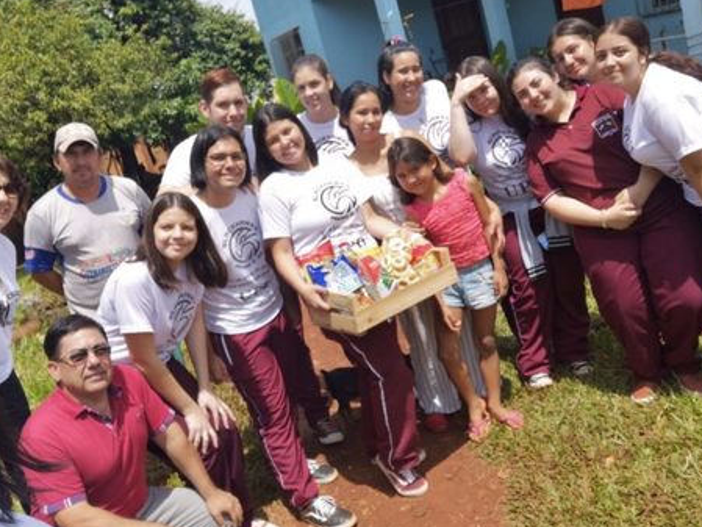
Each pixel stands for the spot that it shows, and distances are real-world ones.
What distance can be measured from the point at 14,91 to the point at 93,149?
34.4ft

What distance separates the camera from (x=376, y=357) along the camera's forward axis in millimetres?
3403

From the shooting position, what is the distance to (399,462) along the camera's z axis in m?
3.50

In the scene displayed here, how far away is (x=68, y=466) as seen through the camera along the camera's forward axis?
104 inches

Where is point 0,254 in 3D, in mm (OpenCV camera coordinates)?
(-1755, -47, 3379)

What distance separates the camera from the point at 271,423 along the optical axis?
3.48 m

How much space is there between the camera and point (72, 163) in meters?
3.72

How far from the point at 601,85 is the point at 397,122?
1125 mm

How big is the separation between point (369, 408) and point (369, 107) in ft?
5.18

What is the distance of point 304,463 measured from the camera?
3497mm

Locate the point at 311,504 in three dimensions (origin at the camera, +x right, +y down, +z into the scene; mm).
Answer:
(-196, 1204, 3442)

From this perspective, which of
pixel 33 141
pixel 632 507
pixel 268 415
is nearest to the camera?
pixel 632 507

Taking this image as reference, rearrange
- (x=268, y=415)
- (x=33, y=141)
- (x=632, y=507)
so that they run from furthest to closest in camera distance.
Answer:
(x=33, y=141) > (x=268, y=415) > (x=632, y=507)

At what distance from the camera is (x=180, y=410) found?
333 cm

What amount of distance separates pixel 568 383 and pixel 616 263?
898 millimetres

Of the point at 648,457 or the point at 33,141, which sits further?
the point at 33,141

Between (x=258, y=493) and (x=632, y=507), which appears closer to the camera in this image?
(x=632, y=507)

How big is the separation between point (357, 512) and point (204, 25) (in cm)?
1919

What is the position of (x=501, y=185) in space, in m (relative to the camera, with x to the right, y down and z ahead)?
(0.84, -0.44, 3.91)

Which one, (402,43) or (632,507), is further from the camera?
(402,43)

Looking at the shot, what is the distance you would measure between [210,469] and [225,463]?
85mm

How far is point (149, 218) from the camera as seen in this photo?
10.4ft

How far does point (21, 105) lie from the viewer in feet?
42.0
